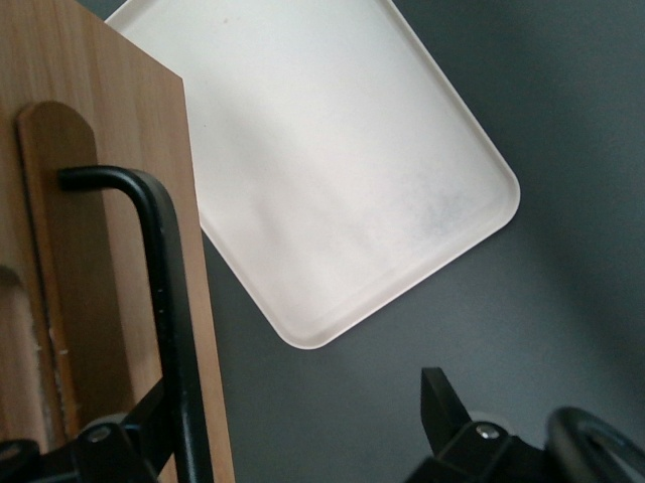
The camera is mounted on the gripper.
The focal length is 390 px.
| sensor-to-surface at (x=486, y=311) distance (centimetres) | 36.9 |
| the surface at (x=81, y=134) z-depth (centimetres) | 14.2 |
| sensor-to-surface at (x=388, y=30) distance (centimetres) | 35.2 |
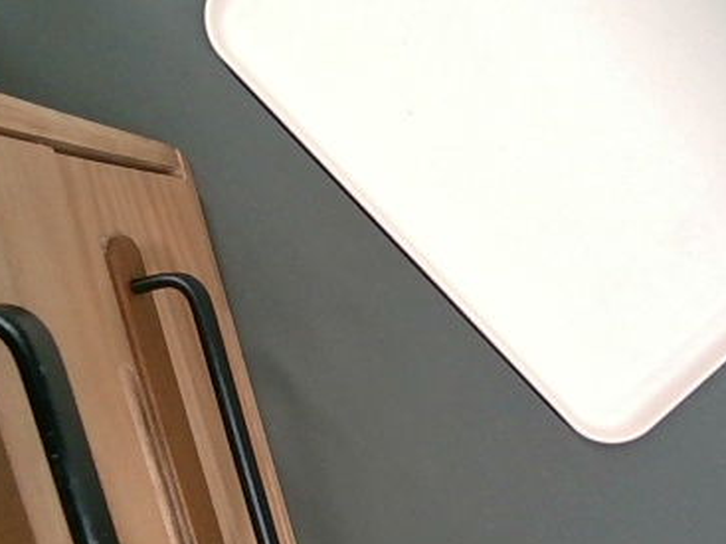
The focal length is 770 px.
| sensor-to-surface at (x=36, y=182) distance (centimetres) | 31.6 |
| the surface at (x=149, y=339) z-depth (centimetres) | 37.2 |
| sensor-to-surface at (x=647, y=349) distance (centimetres) | 45.9 |
